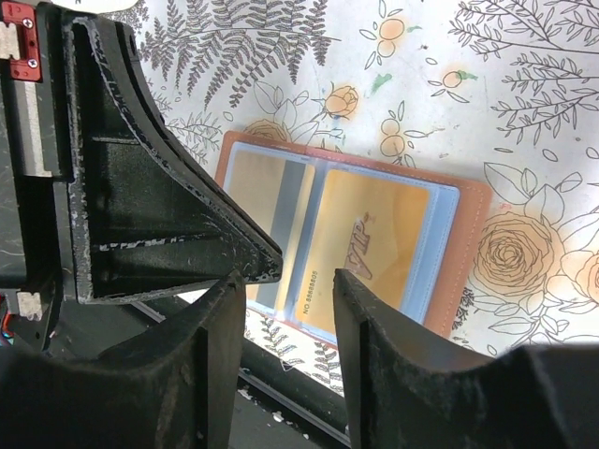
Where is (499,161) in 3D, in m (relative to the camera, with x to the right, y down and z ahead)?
(0.093, -0.029, 0.190)

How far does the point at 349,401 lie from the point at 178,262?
92 mm

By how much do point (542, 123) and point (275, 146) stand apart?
136 mm

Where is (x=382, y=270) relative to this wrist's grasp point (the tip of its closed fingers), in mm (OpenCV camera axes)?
(46, 3, 57)

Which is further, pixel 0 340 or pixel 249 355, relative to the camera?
pixel 0 340

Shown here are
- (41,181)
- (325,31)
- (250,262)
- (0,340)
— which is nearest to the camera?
(41,181)

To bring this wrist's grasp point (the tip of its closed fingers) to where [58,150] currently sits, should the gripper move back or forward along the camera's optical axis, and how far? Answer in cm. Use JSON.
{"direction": "back", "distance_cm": 2.8}

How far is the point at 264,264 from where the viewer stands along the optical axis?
6.95 inches

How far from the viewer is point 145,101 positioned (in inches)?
6.10

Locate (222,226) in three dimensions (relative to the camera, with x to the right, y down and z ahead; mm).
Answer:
(-32, 1, 164)

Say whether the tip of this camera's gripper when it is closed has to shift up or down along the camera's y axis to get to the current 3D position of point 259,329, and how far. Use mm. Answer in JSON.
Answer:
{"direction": "down", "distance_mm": 46}

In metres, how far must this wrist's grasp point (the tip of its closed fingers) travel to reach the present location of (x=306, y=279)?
0.078

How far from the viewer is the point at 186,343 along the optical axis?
7.9cm

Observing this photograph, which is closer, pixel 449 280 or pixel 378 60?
pixel 449 280

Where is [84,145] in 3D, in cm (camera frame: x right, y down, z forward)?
(-6.9, -2.5, 12.9)

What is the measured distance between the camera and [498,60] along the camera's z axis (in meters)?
0.190

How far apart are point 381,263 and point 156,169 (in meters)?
0.117

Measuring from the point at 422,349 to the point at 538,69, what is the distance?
16.4cm

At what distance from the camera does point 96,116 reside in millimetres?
131

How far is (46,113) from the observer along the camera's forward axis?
117 millimetres

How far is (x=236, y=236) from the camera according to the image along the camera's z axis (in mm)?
168

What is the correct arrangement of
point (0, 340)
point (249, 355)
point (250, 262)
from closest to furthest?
point (250, 262) → point (249, 355) → point (0, 340)

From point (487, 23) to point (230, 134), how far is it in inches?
5.90

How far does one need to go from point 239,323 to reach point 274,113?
0.154 m

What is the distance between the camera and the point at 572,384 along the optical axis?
32 millimetres

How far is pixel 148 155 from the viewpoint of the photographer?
0.145 metres
